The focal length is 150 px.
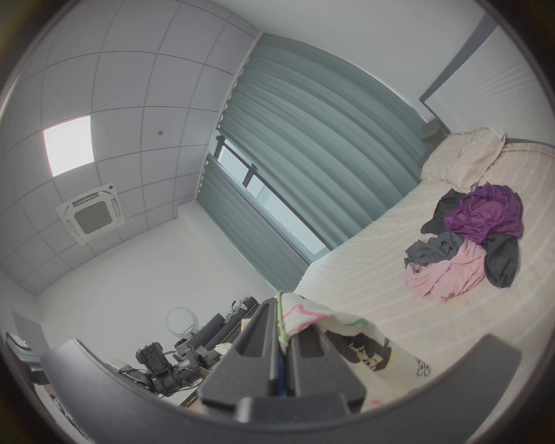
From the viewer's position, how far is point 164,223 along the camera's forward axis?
9.288 ft

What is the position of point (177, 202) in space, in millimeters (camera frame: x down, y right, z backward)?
(-418, -2094, -2758)

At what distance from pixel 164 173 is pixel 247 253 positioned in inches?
81.94

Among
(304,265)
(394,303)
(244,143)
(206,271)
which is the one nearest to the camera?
(394,303)

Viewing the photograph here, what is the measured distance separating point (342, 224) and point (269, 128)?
1501mm

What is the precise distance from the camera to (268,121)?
5.456 ft

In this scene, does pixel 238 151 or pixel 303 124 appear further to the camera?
pixel 238 151

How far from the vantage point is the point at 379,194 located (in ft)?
4.439

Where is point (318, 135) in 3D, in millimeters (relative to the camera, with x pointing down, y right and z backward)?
(-947, 446, -1450)

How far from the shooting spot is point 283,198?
206.0 cm

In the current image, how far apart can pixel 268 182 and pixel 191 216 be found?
193.9 centimetres

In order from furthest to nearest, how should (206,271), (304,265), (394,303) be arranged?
(206,271) > (304,265) > (394,303)

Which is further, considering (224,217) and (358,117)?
(224,217)

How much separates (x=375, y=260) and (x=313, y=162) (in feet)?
4.049

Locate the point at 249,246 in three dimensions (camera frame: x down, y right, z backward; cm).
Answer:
(45.7, -53.5, -280.6)

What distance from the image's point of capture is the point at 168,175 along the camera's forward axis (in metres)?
2.112

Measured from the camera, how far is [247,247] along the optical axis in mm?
2848

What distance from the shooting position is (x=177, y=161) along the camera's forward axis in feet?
6.756

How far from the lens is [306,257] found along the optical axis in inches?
82.50

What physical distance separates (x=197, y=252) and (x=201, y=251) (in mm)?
82

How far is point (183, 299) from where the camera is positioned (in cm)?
220.8

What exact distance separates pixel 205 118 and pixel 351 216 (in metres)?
2.464

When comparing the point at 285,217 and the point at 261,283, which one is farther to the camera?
the point at 261,283
